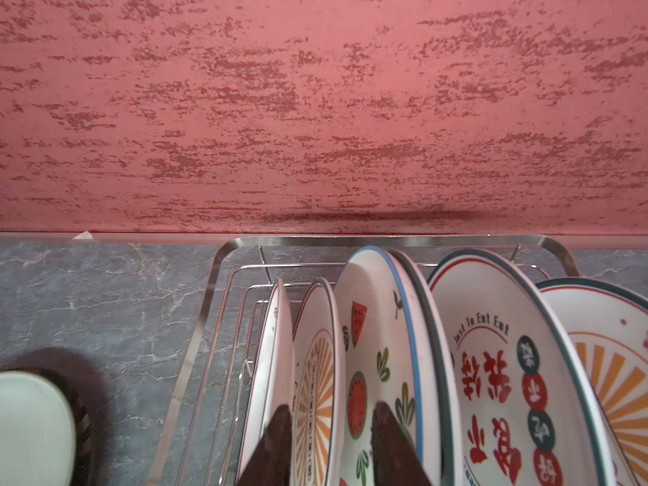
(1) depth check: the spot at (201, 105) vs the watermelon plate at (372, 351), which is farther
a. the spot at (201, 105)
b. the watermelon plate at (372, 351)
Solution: a. the spot at (201, 105)
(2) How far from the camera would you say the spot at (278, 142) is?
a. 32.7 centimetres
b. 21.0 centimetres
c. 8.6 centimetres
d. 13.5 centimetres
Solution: a. 32.7 centimetres
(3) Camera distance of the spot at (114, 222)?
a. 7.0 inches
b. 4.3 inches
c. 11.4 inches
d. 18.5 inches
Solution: d. 18.5 inches
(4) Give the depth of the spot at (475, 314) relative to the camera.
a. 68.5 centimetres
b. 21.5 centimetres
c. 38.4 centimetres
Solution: b. 21.5 centimetres
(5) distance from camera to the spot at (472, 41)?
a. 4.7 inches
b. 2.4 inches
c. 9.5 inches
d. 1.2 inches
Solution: c. 9.5 inches
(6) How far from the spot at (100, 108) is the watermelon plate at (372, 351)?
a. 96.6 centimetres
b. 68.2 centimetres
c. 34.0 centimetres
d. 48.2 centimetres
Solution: c. 34.0 centimetres
